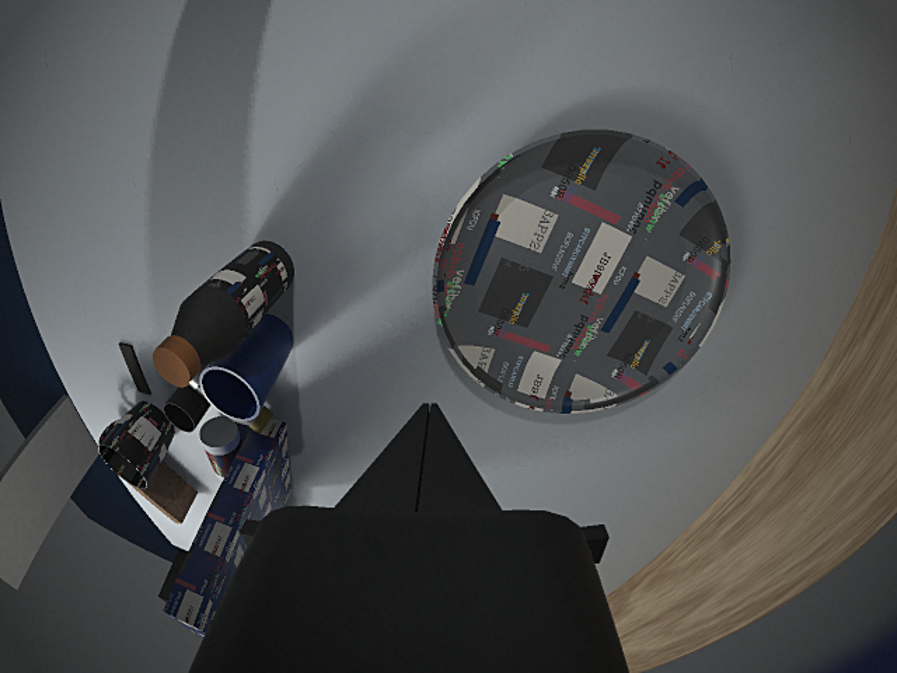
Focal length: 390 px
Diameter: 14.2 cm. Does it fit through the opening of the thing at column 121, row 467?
nope

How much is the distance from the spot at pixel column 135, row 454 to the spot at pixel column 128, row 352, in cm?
13.3

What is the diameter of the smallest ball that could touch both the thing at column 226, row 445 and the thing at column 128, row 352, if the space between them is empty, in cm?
10.9

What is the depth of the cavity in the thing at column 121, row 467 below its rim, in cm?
9.1

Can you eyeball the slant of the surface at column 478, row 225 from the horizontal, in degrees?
25

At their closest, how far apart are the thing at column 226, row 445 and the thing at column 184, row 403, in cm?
1.8

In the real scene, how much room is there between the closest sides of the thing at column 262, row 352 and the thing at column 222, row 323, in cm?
1.9

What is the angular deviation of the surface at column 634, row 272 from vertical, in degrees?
90

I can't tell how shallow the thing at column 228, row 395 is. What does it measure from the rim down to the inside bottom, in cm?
8.3

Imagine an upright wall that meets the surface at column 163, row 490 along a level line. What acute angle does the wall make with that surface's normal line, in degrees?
90

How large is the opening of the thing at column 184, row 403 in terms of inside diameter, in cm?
4.3

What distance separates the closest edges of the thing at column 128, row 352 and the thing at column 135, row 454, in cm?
2.1

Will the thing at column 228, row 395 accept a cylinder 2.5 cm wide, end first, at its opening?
yep

